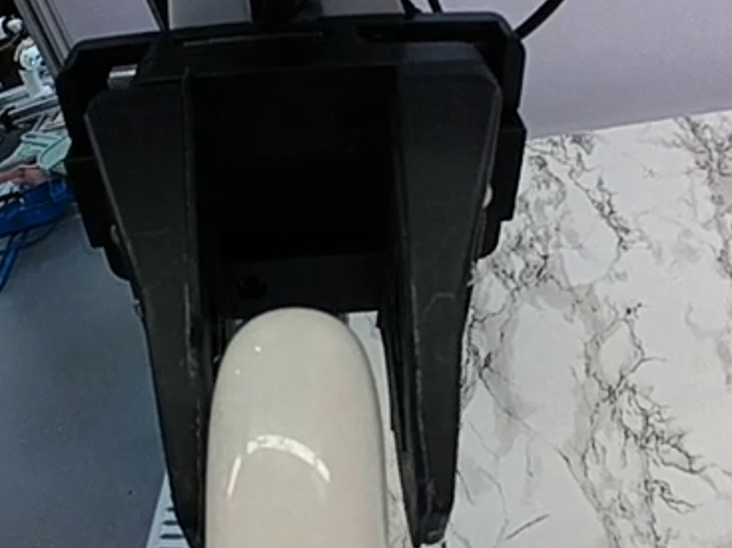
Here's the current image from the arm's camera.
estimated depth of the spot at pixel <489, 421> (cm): 44
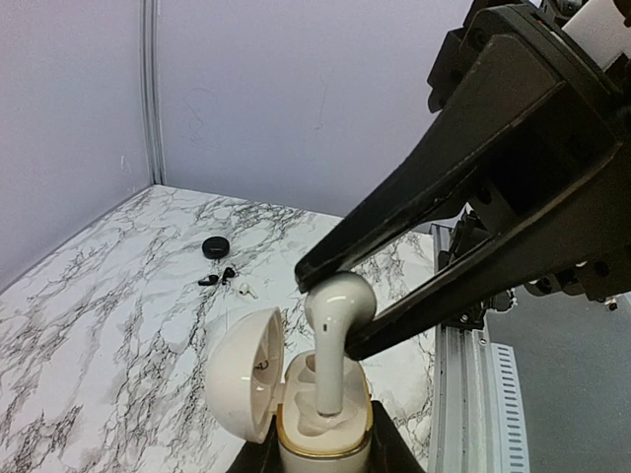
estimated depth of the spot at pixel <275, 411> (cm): 8
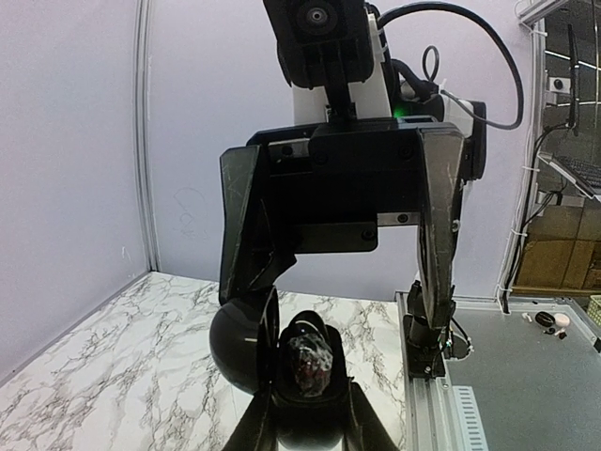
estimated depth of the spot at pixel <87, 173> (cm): 63
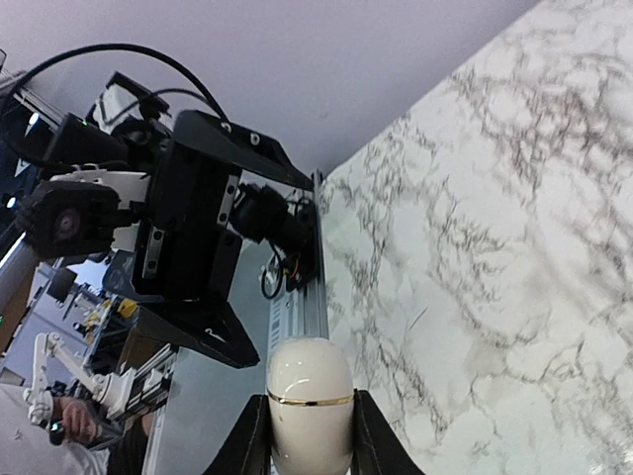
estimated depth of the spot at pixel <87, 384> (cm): 81
